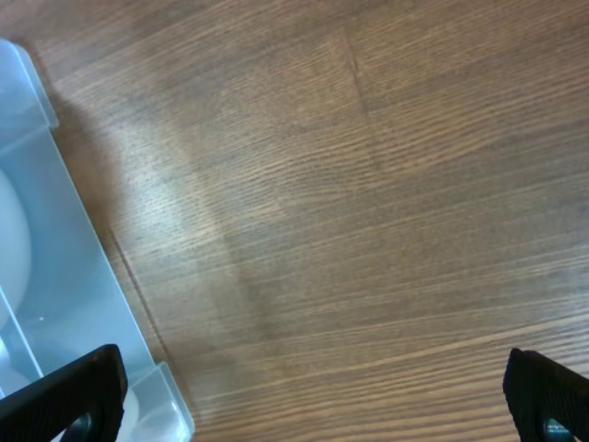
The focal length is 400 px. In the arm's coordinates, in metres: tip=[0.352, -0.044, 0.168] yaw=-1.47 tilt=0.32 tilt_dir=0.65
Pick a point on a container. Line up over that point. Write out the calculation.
Container: at (32, 307)
Spot straight below the gripper: (372, 230)
Gap right in the image ≈ -0.280 m
Gap up in the image ≈ -0.074 m
Image right, in the arm's axes = (cos(yaw), sin(yaw)) = (cos(-1.47), sin(-1.47)) = (0.101, -0.995)
Image up, in the arm's axes = (-sin(yaw), cos(yaw)) = (0.995, 0.101)
Move = gap right × image right + gap up × image up = -0.280 × (0.101, -0.995) + (-0.074) × (0.995, 0.101) = (-0.102, 0.271) m
New position = tip + move = (0.352, -0.044) + (-0.102, 0.271) = (0.250, 0.227) m
Distance to move = √((-0.102)² + 0.271²) = 0.290 m
Lined up already (within 0.02 m)? 0.290 ≥ 0.02, so no
